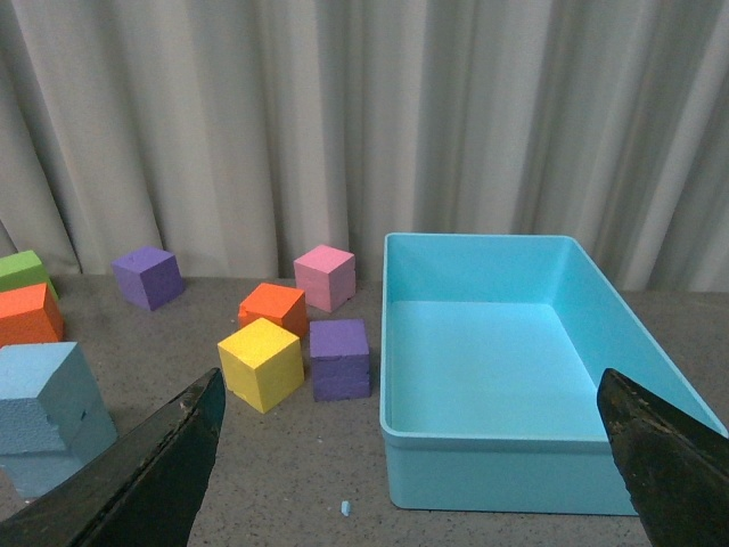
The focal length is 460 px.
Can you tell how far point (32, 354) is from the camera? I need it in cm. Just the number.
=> 35.3
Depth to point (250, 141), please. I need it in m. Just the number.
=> 0.598
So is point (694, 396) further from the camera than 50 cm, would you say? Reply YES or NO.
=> NO
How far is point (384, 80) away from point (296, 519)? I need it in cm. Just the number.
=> 51.2
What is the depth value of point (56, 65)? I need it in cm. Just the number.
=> 52.6
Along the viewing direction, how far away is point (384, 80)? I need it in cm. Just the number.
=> 58.9
